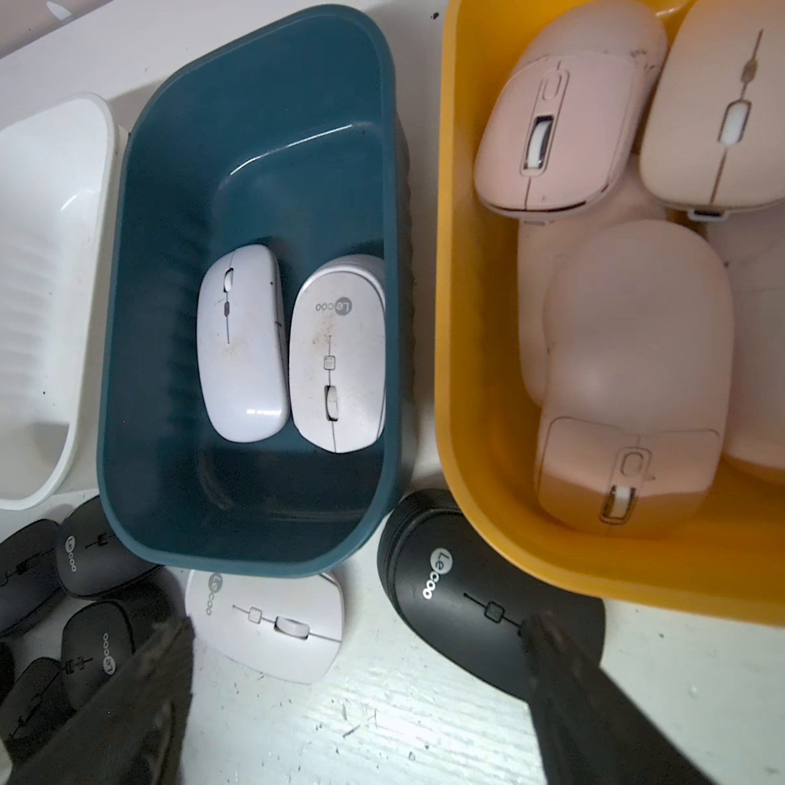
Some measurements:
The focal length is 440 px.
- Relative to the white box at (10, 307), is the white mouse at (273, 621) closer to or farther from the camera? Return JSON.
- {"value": "closer"}
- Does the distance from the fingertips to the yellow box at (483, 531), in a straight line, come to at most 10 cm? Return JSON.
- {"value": true}
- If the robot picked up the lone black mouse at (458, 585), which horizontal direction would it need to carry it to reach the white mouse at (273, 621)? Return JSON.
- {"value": "left"}
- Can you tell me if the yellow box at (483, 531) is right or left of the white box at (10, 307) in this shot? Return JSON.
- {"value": "right"}
